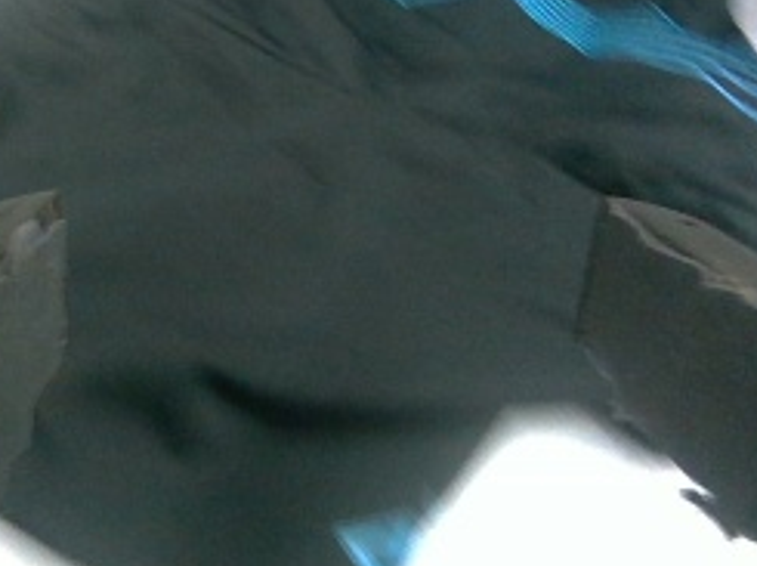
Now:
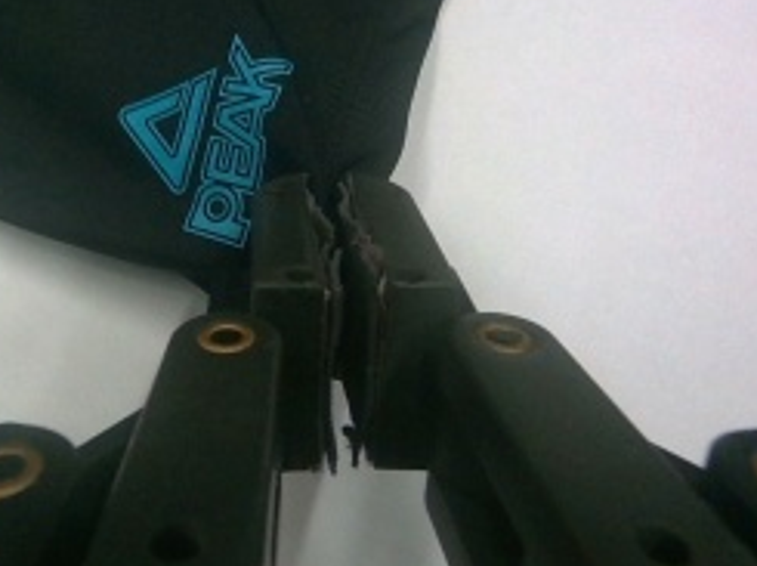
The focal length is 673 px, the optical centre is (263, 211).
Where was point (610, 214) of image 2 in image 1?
out of view
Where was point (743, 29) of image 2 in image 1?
out of view
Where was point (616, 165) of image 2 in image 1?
out of view
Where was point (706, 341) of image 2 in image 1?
out of view
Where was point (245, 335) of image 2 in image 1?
on the gripper
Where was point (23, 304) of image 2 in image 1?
out of view
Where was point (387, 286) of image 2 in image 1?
on the gripper
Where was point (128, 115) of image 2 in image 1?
out of view
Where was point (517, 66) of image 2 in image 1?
out of view
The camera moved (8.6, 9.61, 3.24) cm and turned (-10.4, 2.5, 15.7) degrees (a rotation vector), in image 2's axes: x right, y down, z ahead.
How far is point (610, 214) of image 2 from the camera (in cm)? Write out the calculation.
Match in image 1: out of view, so can't triangulate
Depth ~ 13.2 cm
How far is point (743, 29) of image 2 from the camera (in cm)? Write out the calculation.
Match in image 1: out of view, so can't triangulate
Depth ~ 15.0 cm
